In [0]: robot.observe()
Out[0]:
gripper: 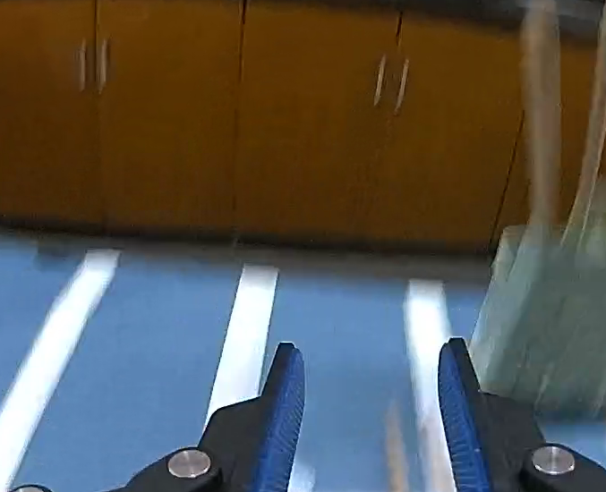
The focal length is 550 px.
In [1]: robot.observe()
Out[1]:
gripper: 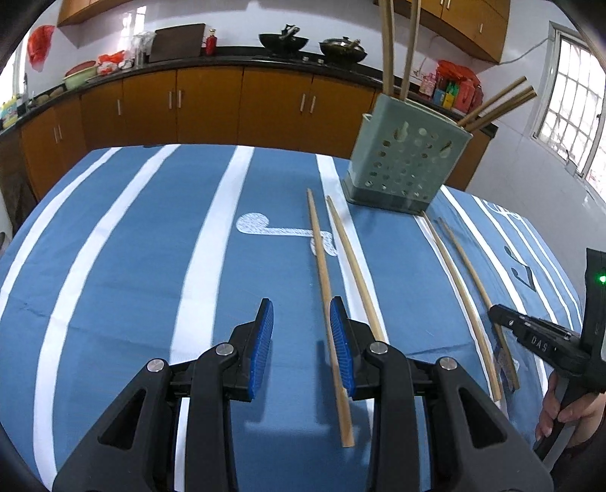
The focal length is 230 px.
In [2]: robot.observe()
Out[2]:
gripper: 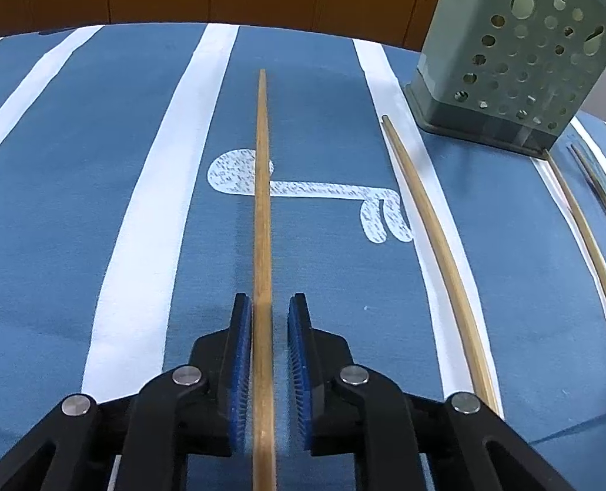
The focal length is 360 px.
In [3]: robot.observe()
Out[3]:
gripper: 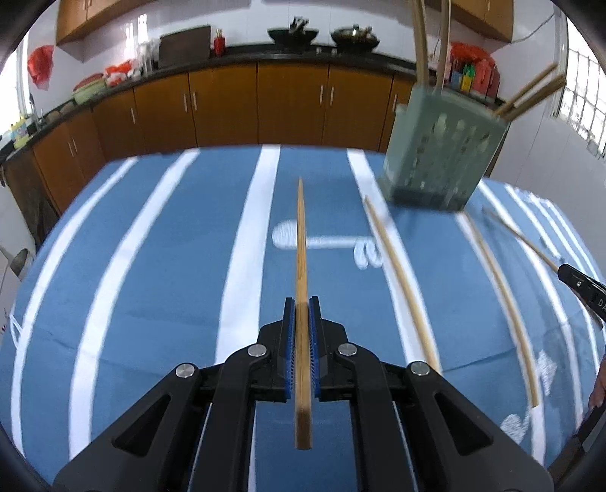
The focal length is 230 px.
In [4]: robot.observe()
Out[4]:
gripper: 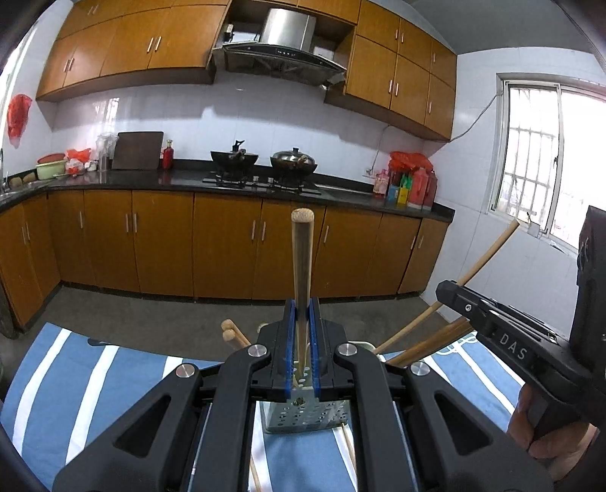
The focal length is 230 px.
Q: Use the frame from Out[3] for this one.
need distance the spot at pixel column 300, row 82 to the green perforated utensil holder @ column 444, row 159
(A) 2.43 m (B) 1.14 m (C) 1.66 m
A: (B)
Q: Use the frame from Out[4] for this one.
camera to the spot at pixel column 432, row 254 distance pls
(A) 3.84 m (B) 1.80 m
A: (B)
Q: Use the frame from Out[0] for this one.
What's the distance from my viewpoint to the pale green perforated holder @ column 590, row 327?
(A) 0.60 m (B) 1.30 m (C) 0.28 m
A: (C)
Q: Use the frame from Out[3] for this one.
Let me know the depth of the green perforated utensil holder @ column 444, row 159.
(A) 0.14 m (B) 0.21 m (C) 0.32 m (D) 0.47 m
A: (B)
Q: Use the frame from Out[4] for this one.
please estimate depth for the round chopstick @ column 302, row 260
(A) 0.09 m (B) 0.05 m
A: (A)
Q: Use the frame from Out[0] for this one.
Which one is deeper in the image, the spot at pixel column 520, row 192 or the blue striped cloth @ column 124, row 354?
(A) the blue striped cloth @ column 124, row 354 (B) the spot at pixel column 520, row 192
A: (B)
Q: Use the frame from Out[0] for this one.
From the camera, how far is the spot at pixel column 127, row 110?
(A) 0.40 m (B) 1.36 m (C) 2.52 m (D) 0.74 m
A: (B)
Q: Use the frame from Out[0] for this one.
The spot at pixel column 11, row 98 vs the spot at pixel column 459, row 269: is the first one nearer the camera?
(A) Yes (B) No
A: (A)
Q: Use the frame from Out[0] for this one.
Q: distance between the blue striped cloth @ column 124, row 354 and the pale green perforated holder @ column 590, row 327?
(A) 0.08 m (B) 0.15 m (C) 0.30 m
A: (C)
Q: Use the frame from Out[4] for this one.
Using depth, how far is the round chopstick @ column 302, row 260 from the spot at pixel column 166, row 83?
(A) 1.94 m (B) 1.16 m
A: (A)
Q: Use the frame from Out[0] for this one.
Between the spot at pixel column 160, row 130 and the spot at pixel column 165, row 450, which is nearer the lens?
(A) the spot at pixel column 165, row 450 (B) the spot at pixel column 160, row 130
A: (A)
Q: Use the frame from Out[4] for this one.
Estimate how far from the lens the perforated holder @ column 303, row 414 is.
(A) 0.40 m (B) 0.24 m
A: (B)
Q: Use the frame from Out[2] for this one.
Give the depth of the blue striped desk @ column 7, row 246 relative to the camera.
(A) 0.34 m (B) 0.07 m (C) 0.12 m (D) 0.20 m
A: (C)
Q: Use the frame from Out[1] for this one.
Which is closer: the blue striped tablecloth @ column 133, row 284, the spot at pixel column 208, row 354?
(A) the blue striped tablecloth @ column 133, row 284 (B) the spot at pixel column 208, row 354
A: (B)
